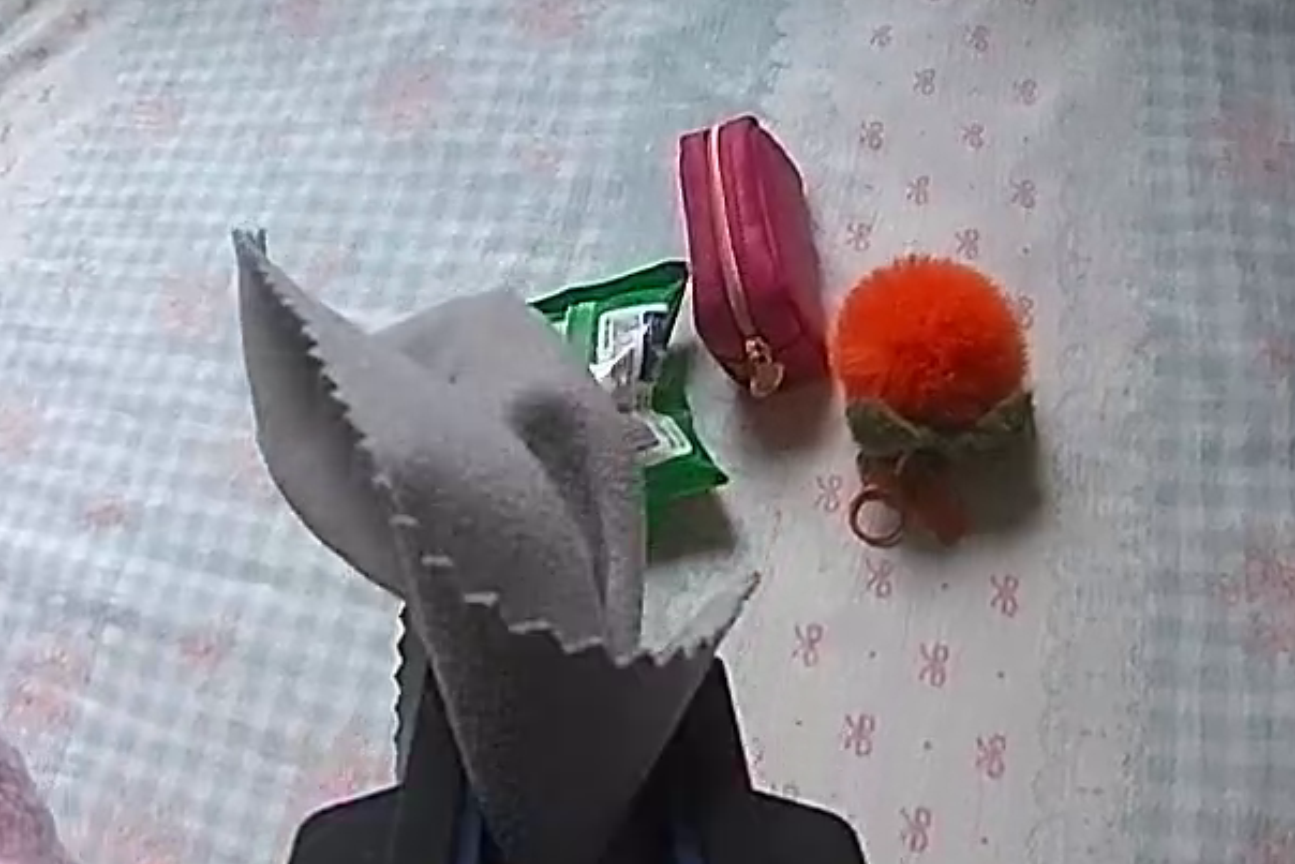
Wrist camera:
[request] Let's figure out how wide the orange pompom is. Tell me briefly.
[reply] Maybe 7.5cm.
